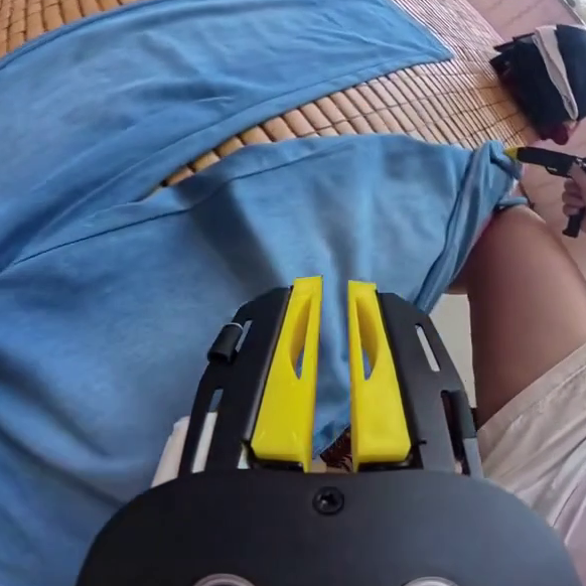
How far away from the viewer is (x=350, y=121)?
24.7 centimetres

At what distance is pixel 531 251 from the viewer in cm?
27.7

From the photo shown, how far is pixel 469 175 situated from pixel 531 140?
414 mm

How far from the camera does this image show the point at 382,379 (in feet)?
0.25

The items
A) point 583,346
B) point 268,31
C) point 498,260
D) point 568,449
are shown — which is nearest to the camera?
point 568,449

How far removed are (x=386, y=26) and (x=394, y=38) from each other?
3.8 cm

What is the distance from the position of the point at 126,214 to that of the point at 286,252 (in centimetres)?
11.1

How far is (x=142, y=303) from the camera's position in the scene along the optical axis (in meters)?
0.16

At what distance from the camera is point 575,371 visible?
18.6cm

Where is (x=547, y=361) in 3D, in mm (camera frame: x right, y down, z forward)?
(260, 78, 213)

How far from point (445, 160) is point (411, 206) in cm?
10.3

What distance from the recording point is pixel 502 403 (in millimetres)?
241

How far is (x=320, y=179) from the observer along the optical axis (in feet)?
0.71

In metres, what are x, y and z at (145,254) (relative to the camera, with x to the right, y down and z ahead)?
(-0.093, -0.023, 0.167)

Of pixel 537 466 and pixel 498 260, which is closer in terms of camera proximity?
pixel 537 466

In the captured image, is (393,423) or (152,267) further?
(152,267)

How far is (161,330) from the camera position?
0.16 meters

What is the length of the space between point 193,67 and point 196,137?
0.09m

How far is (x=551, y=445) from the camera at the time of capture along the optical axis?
0.17 m

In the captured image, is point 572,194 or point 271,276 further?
point 572,194

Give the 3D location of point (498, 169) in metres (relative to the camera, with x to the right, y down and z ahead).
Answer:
(0.278, -0.170, 0.299)

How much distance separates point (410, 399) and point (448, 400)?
0.01 metres

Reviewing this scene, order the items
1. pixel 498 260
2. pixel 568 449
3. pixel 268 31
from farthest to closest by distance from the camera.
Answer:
pixel 498 260 > pixel 268 31 > pixel 568 449
